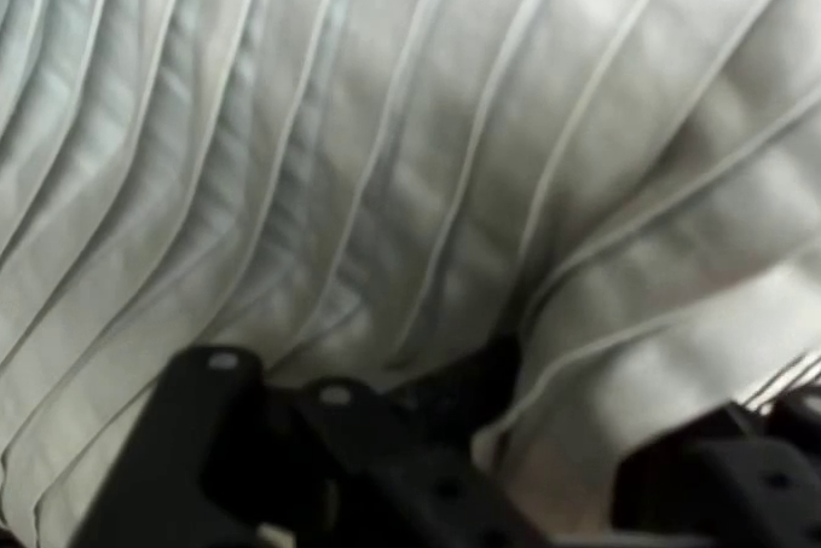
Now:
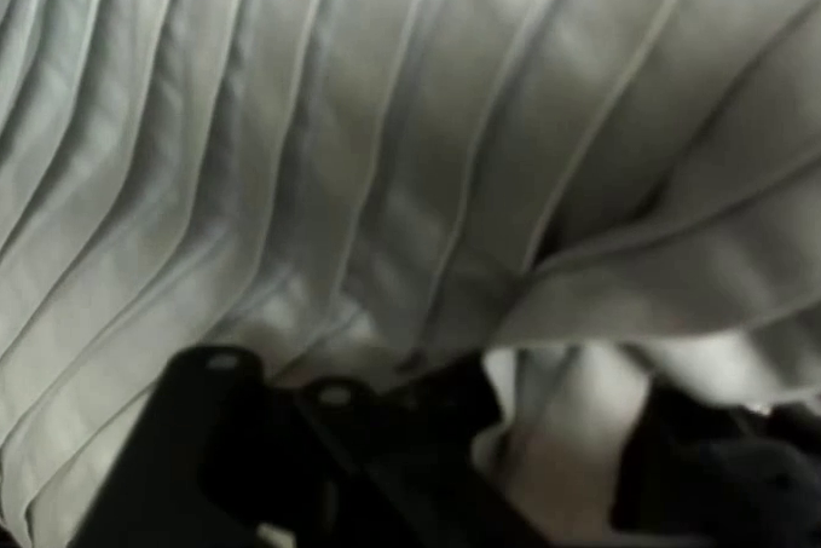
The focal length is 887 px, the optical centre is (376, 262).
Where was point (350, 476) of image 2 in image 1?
on the gripper
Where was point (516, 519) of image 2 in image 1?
on the gripper
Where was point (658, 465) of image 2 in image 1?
on the gripper
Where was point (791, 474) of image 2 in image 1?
on the gripper
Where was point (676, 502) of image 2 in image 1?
on the gripper
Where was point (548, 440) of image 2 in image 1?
on the gripper
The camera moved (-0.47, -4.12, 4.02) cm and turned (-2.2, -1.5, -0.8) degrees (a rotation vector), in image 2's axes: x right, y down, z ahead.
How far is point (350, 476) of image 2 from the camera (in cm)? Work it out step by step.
Match in image 1: it moves with the camera, so can't triangulate
Depth ≈ 10.3 cm
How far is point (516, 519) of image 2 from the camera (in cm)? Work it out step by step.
Match in image 1: it moves with the camera, so can't triangulate
Depth ≈ 9.1 cm
